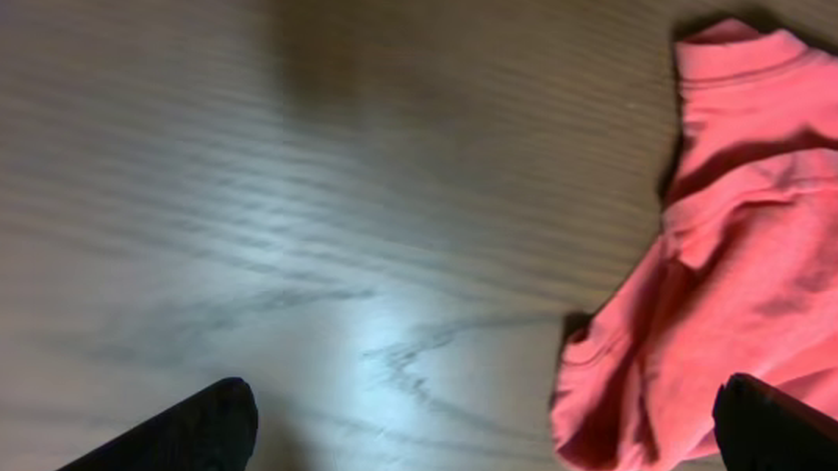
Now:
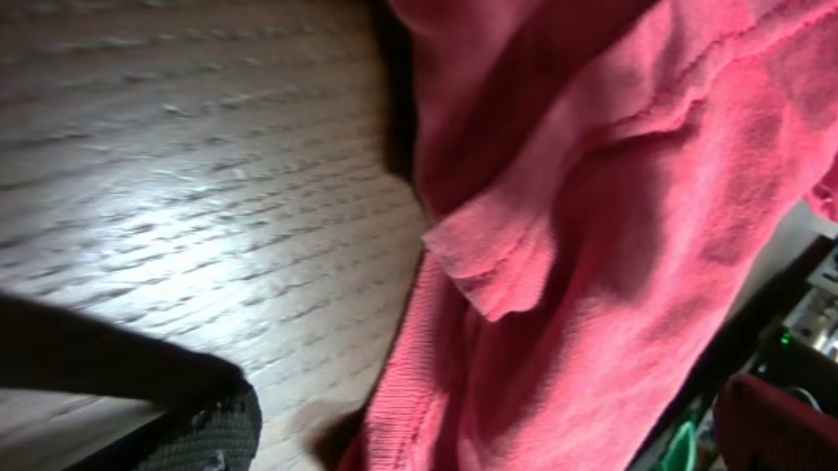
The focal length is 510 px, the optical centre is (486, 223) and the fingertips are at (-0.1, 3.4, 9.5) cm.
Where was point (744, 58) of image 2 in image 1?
[829, 190]
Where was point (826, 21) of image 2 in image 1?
out of view
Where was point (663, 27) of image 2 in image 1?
[787, 162]
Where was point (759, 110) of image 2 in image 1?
[836, 220]
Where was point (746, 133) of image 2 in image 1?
[828, 229]
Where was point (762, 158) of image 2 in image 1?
[835, 242]
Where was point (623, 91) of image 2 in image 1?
[762, 177]
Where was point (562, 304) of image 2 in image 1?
[715, 267]
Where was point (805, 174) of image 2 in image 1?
out of view
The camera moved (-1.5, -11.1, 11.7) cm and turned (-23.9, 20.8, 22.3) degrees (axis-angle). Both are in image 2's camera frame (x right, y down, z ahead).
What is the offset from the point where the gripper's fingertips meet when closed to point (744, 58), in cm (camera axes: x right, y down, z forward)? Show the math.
In image 1: (829, 190)
Lens distortion: small
With the camera's turn undone = (829, 190) rotated by (23.9, -20.8, -22.3) degrees = (562, -117)
Shift in x = 562 - 744 = -182 px
Pixels from centre = 562 - 486 = 76 px
Depth = (focal length · move right - pixels from centre · move ahead) / shift = (510 · (-1.5) - 76 · 11.7) / (-182) = (-765 - 889.2) / (-182) = -1654.2 / (-182) = 9.1 cm
Right of the camera = (x - centre x) · depth / focal length = (744 - 486) · 9.1 / 510 = 4.6 cm
Down from the camera = (y - centre y) · depth / focal length = (58 - 223) · 9.1 / 510 = -2.9 cm
From the fingertips = (right, down, depth) - fingertips = (4.6, -2.9, 9.1) - (-0.1, 3.4, 9.5) = (4.7, -6.3, -0.4) cm
Between the fingers? no
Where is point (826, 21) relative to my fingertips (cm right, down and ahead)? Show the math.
In image 1: out of view, so can't triangulate
Depth ≈ 9.9 cm
Right of the camera = (x - centre x) · depth / focal length = (826 - 486) · 9.9 / 510 = 6.6 cm
Down from the camera = (y - centre y) · depth / focal length = (21 - 223) · 9.9 / 510 = -3.9 cm
From the fingertips = (right, down, depth) - fingertips = (6.6, -3.9, 9.9) - (-0.1, 3.4, 9.5) = (6.7, -7.3, 0.4) cm
Between the fingers? no
